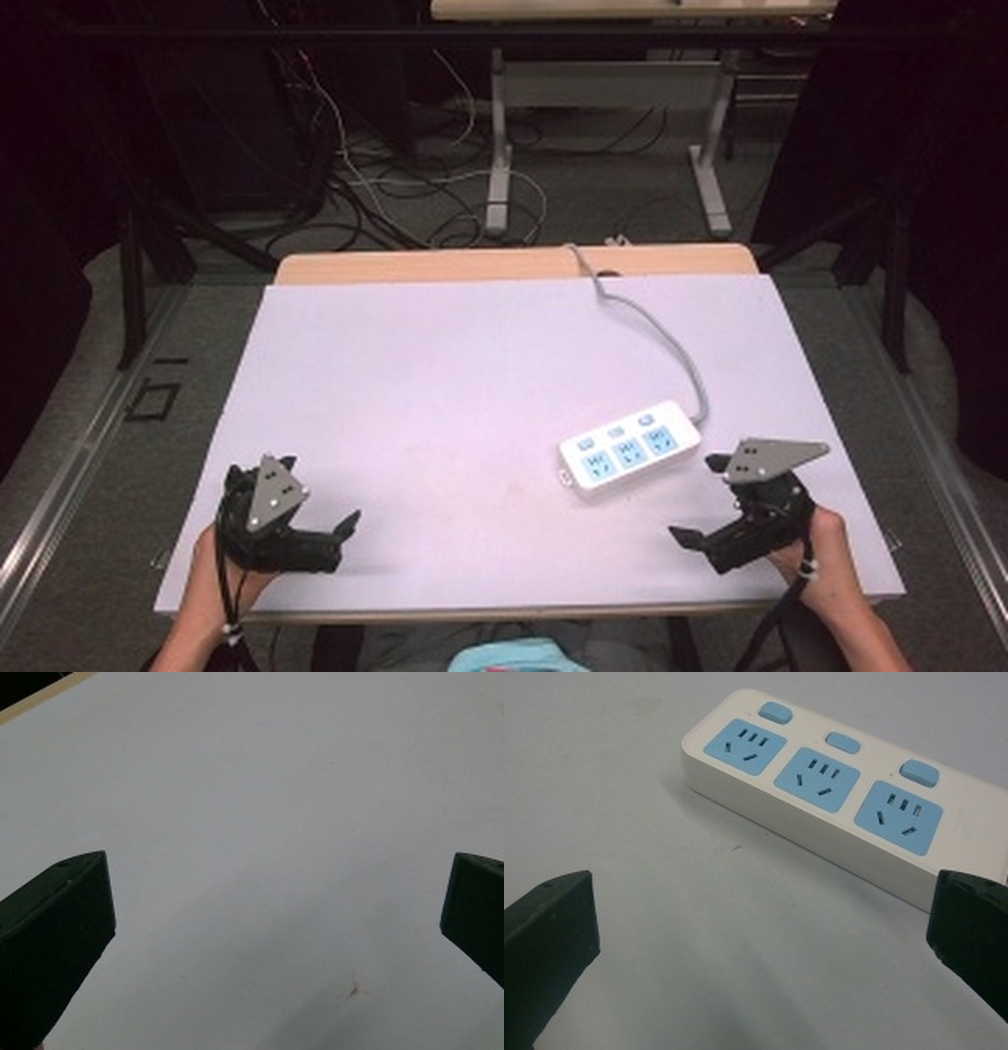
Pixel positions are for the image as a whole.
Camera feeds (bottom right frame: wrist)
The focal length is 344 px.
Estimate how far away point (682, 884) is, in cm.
17.0
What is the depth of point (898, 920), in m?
0.163
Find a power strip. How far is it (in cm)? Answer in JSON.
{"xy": [848, 791], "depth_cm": 16.5}
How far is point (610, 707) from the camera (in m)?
0.241
